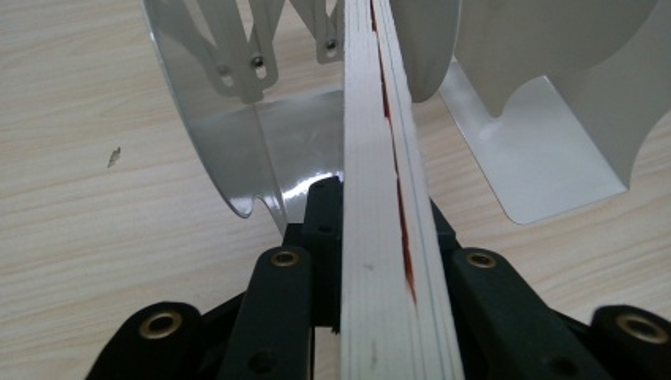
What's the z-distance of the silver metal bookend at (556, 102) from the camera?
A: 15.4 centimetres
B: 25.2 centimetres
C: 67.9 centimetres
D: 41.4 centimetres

B: 25.2 centimetres

